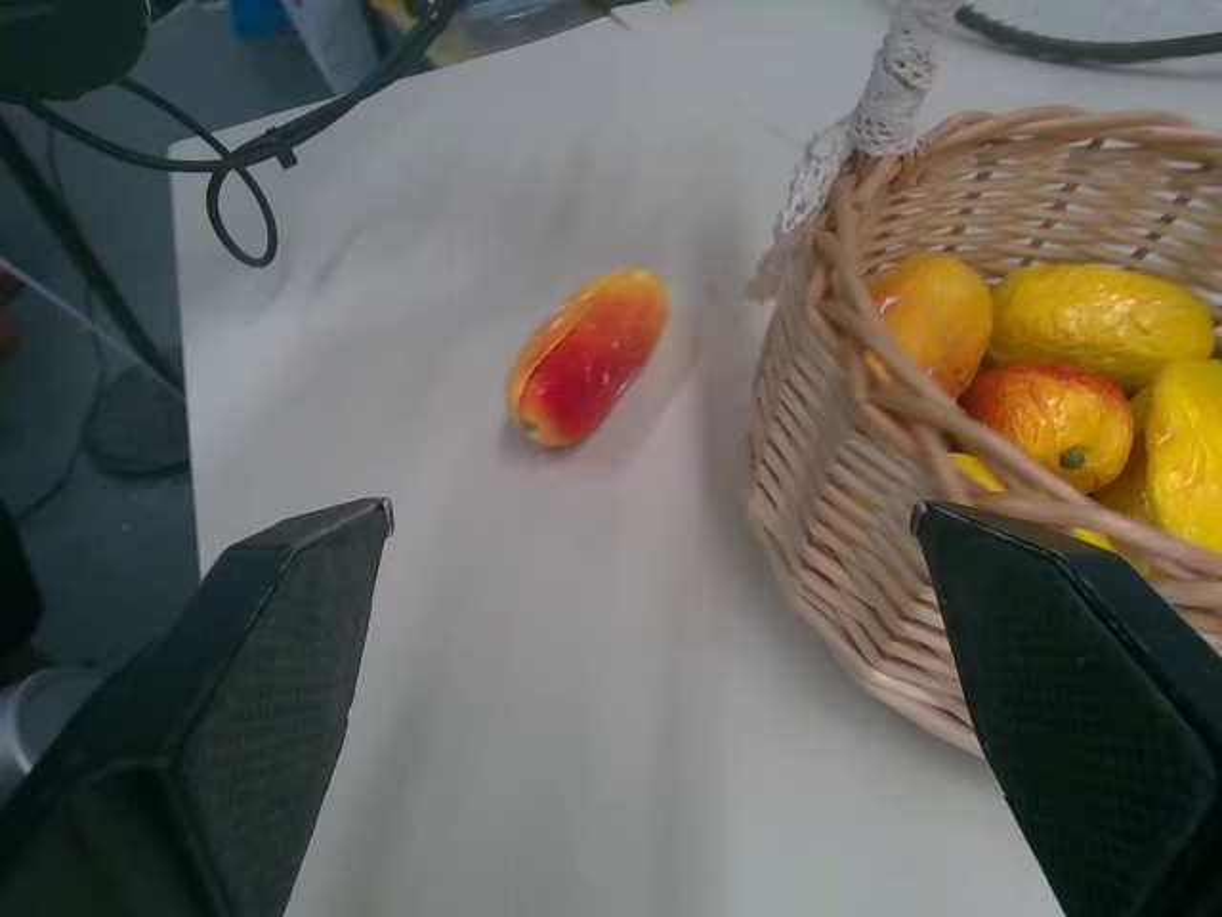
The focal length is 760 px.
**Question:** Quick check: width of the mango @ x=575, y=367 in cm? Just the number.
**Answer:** 4.2

